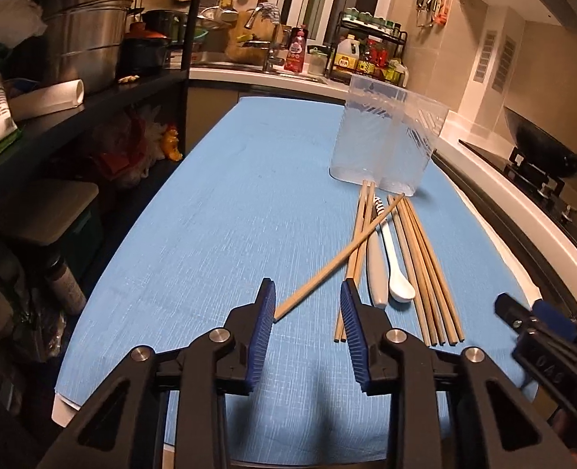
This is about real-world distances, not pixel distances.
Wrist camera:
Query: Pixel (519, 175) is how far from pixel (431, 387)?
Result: 779 mm
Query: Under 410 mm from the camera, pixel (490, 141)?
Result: nope
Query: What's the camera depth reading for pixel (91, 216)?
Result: 503 mm
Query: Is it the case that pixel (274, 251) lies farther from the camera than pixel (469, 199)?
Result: nope
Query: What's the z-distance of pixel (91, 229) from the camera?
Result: 507 mm
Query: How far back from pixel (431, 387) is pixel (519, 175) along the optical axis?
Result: 460 mm
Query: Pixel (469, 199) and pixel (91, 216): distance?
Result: 868 mm
